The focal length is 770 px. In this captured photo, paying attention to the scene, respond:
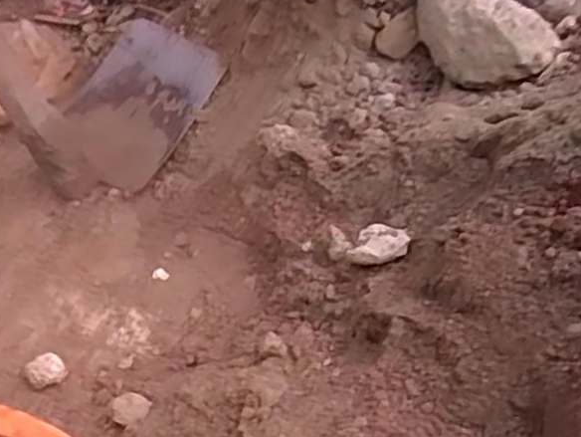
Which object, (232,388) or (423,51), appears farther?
(423,51)

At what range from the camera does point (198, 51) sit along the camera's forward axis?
101.1 cm

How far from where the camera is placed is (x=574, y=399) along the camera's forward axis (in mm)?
528

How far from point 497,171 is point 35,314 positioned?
516mm

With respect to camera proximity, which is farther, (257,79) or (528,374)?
(257,79)

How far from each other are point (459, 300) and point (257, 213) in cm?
31.1

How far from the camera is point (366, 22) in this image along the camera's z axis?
2.881ft

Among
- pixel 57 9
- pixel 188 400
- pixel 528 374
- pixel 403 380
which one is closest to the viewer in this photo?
pixel 528 374

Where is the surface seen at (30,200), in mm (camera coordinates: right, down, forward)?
(-327, -22, 964)

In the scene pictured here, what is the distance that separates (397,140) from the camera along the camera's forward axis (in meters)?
0.78

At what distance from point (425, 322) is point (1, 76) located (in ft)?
1.60

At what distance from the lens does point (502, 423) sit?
56.8 cm

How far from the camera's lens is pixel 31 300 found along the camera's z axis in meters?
0.86

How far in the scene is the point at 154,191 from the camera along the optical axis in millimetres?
959

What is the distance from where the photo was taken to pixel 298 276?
2.550 ft

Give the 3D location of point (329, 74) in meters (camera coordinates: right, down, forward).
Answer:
(0.045, -0.165, 0.881)

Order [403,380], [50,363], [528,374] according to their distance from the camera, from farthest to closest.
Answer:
[50,363] > [403,380] > [528,374]

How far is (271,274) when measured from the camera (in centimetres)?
80.1

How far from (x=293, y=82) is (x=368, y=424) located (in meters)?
0.43

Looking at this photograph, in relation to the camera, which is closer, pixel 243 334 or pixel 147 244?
pixel 243 334

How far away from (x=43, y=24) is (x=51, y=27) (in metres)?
0.03

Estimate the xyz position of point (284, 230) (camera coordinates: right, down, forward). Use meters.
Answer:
(-0.007, 0.013, 0.829)

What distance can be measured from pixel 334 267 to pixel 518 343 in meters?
0.23
